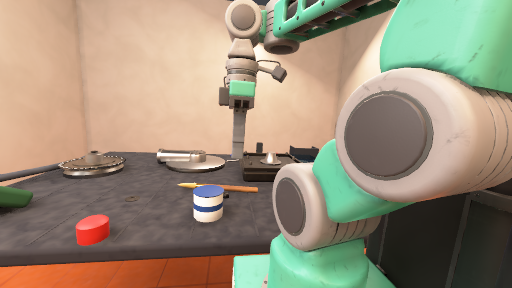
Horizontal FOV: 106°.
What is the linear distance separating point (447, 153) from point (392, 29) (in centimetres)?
10.6

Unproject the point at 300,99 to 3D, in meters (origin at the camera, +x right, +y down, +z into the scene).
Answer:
(0.739, -0.739, 3.216)

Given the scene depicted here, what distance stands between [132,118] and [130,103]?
0.220 m

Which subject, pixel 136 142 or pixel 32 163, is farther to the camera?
pixel 136 142

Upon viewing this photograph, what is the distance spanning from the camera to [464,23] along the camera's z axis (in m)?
0.117

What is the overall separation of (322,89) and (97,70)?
3.395 metres

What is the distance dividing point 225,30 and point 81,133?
100.38 inches

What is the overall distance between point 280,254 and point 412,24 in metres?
0.291

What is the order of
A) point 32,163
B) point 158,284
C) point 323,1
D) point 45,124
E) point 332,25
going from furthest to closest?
point 45,124 → point 32,163 → point 158,284 → point 332,25 → point 323,1

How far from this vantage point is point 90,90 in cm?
276.4

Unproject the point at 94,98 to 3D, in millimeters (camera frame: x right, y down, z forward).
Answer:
(-2325, -655, 2787)

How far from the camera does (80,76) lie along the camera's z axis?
269.7 cm

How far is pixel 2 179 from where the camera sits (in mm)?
785

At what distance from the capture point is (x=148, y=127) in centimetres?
295.2

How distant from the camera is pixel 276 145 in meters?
3.284

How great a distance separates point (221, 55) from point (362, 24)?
81.89 inches

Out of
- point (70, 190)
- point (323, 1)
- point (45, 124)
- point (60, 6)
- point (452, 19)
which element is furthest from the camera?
point (60, 6)

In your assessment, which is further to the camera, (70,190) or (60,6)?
(60,6)

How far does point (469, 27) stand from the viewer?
0.115m

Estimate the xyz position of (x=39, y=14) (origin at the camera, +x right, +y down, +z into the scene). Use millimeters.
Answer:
(-2338, -1399, 2091)

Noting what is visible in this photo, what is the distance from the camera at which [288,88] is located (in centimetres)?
315.9

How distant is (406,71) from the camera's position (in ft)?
0.446

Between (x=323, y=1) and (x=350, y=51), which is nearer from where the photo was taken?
(x=323, y=1)
